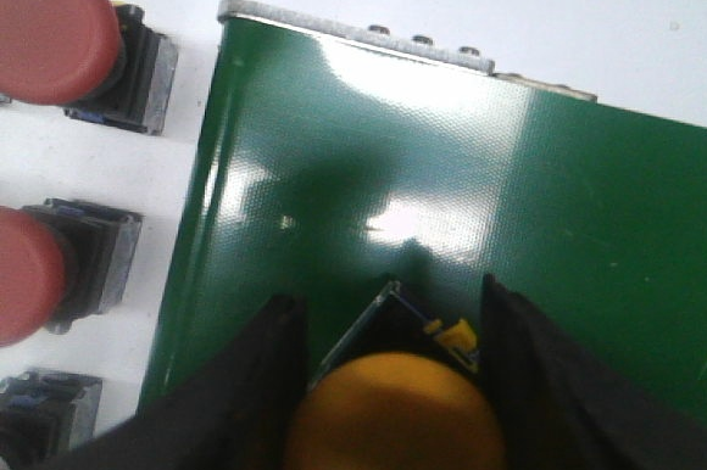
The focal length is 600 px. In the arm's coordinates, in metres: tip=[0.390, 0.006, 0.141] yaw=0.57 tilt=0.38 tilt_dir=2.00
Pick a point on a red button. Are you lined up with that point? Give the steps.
Red button: at (61, 35)
Where the gripper would land: (389, 370)
Offset right in the picture ≈ -0.086 m
Offset up in the picture ≈ 0.074 m
Picture right, in the arm's axes = (cos(yaw), sin(yaw)) = (cos(0.57), sin(0.57)) = (0.842, 0.540)
Picture up, in the arm's axes = (-sin(yaw), cos(yaw)) = (-0.540, 0.842)
Move = offset right × picture right + offset up × picture up = -0.086 × (0.842, 0.540) + 0.074 × (-0.540, 0.842) = (-0.112, 0.016) m
New position = tip + move = (0.390, 0.006) + (-0.112, 0.016) = (0.278, 0.022) m
Distance to move = √((-0.112)² + 0.016²) = 0.113 m
Lined up (within 0.02 m)? 0.113 ≥ 0.02, so no
